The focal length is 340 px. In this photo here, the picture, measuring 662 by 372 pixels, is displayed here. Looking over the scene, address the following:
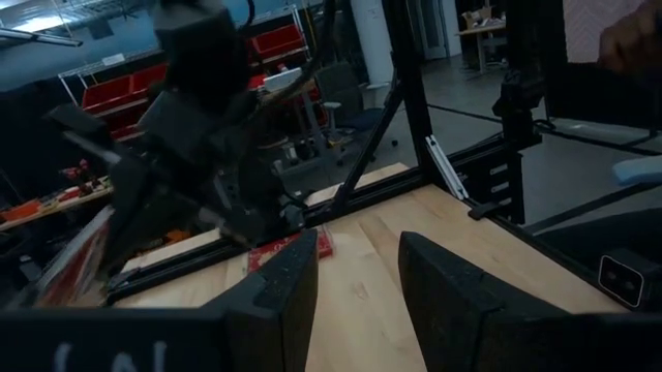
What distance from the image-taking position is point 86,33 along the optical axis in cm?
406.6

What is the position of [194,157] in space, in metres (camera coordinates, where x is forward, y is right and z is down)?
(0.271, -0.112, -0.026)

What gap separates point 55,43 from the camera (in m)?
3.97

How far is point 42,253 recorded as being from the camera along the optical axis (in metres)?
2.56

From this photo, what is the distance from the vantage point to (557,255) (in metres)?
0.45

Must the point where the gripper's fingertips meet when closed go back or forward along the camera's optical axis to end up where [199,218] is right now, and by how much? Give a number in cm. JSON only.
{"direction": "forward", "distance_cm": 17.7}

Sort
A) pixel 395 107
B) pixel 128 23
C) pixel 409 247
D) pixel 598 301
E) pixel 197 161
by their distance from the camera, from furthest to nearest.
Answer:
pixel 128 23 → pixel 395 107 → pixel 598 301 → pixel 197 161 → pixel 409 247

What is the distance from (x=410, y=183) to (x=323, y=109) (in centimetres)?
279.3

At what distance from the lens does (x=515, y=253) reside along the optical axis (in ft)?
1.56

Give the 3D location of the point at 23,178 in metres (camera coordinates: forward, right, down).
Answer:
(3.810, -3.566, -0.125)

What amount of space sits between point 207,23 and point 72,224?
3209 millimetres

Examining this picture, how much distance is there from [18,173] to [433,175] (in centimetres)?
490.9

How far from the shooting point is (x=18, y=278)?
101.19 inches

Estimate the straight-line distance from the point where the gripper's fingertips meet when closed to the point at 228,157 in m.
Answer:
0.20

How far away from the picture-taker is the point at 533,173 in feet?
7.95

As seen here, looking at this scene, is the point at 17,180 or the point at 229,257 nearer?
the point at 229,257

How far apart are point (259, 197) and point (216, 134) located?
1.376 feet

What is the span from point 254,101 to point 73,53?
507.3 centimetres

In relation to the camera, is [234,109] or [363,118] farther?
[363,118]

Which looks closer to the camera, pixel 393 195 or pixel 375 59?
pixel 393 195

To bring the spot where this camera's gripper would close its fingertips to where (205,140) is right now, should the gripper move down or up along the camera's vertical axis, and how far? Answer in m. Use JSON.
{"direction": "up", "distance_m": 0.059}

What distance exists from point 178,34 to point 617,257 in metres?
0.47

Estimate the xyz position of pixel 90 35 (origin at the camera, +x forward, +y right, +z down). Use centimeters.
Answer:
(407.6, -298.9, -189.1)

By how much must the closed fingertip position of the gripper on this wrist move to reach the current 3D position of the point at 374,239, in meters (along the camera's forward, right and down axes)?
(0.509, 0.067, 0.073)

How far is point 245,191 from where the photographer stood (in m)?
0.65

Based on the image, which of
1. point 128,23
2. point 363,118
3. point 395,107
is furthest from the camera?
point 128,23

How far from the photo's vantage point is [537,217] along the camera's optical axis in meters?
1.95
